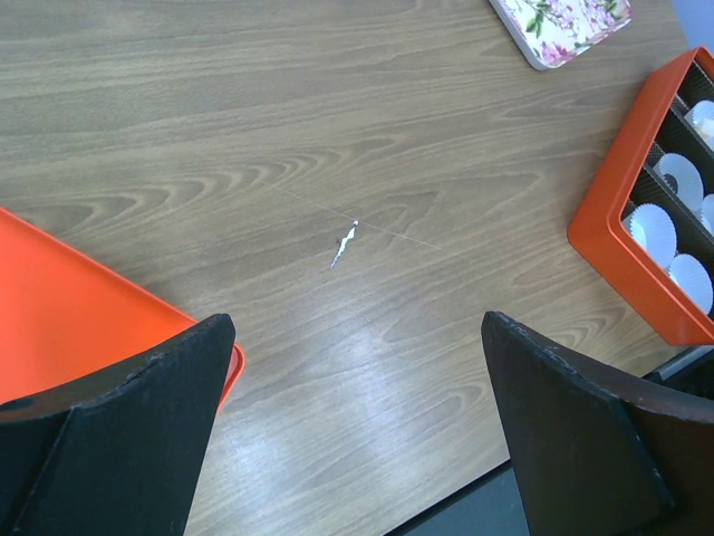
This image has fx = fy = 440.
depth reading for the point at (187,111) (mm): 334
the worktop at (335,113) compared to the orange tray at (67,314), nearer: orange tray
the point at (140,508) to the worktop at (335,113) dist (mm): 350
range to the point at (598,498) (mm): 79
